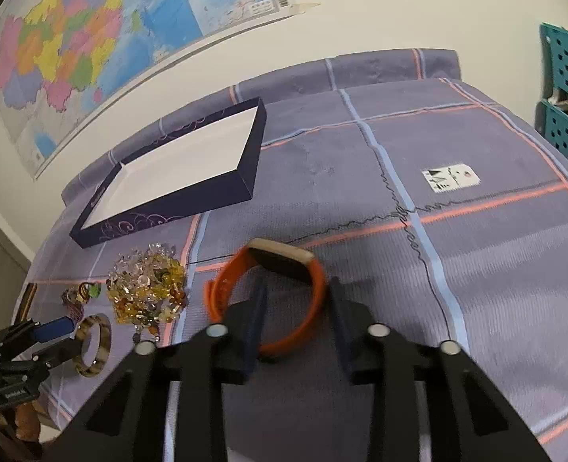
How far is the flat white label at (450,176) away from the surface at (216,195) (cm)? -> 19 cm
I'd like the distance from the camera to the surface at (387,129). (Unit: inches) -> 8 in
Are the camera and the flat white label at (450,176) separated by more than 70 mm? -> yes
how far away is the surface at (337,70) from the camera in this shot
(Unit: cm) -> 34 cm
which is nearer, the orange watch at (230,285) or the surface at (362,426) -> the surface at (362,426)
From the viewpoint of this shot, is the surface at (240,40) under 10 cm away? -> no
